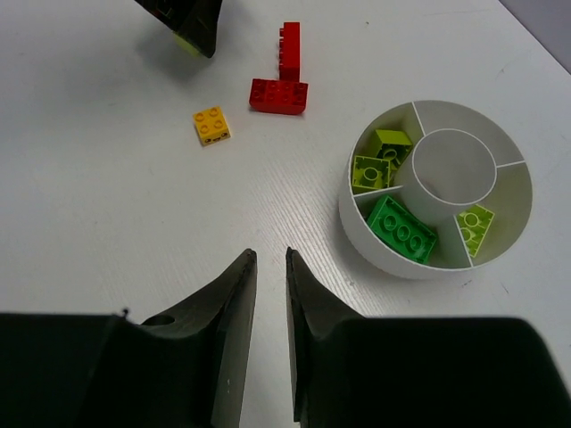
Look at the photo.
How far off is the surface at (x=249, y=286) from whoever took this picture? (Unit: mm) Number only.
117
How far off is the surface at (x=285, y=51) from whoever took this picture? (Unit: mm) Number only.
391
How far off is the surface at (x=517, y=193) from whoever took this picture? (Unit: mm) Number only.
288
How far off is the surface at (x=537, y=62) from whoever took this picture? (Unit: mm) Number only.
421
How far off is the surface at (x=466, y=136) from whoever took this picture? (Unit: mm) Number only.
264
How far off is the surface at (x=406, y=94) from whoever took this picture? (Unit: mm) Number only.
410
